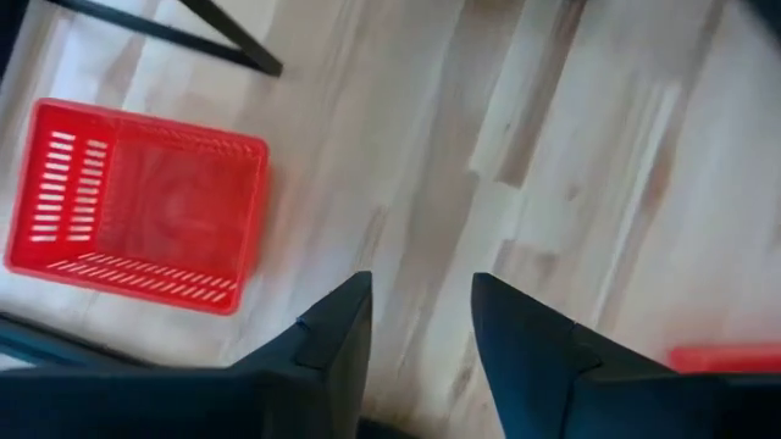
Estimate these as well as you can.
**Question:** How far is the red basket at (144, 187) in front of your fingers, counting only the direction they point? A rough figure will do. Write numbers in words.
**Answer:** Eight inches.

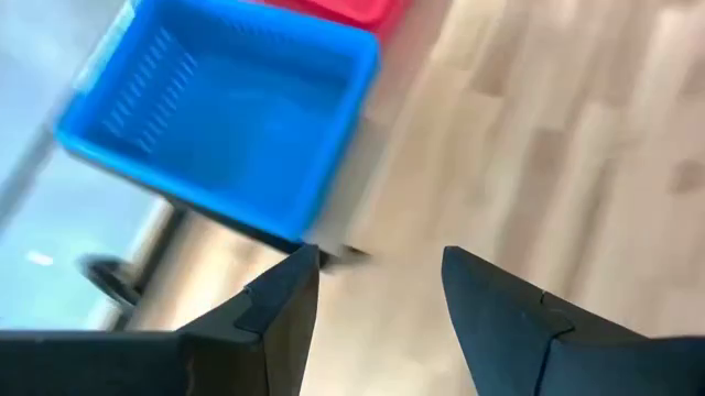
**Question:** How far is the red basket at (372, 18) in front of your fingers, counting only the direction they point? A rough figure will do. Write numbers in words.
**Answer:** Nine inches.

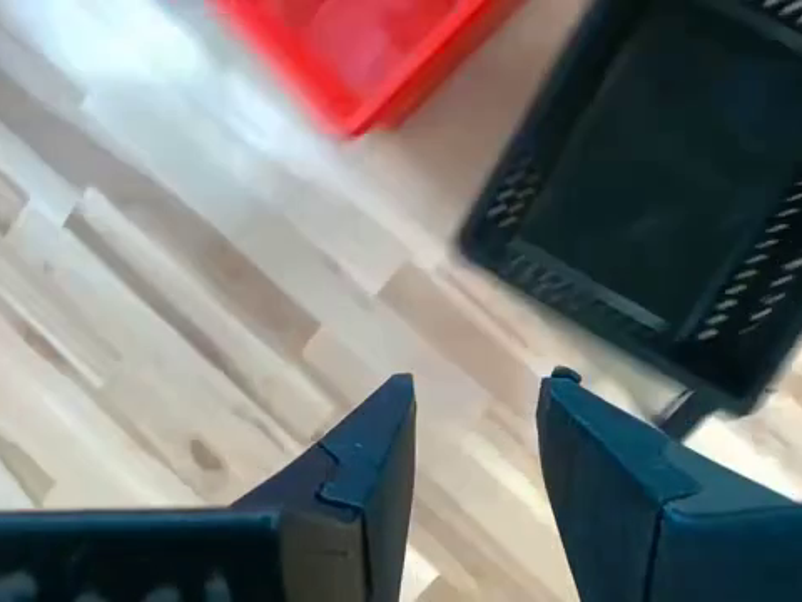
**Question:** How far is the red basket at (363, 52) in front of your fingers, counting only the direction they point? A rough figure will do. Write numbers in words.
**Answer:** Fourteen inches.

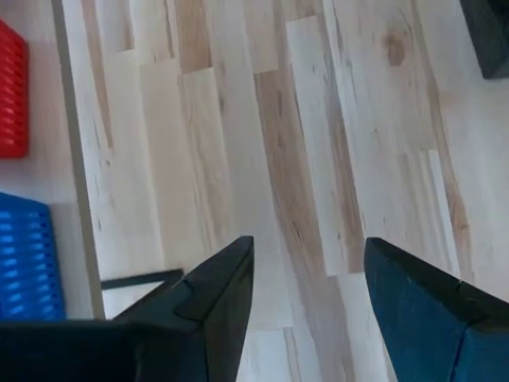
**Question:** How far is the blue basket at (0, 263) in front of your fingers, counting only the direction they point? A rough figure will do. Write numbers in words.
**Answer:** Three inches.

